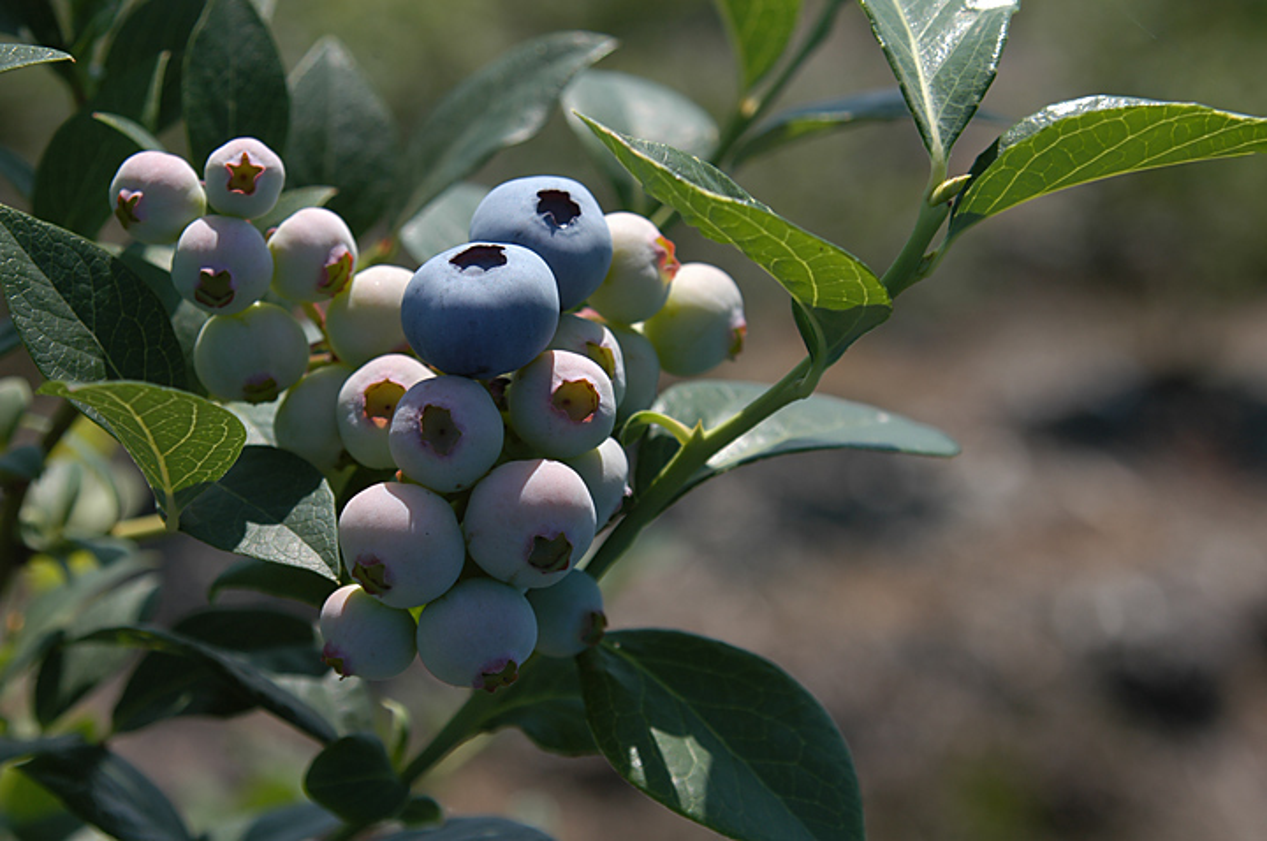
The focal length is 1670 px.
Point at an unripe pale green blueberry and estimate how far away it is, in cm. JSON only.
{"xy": [530, 521], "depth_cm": 15.9}
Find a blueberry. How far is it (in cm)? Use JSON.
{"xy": [481, 308], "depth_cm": 15.8}
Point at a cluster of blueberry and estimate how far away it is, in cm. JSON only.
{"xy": [454, 428], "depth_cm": 16.0}
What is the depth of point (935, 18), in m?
0.179
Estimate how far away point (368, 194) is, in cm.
22.3
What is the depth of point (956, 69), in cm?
17.5
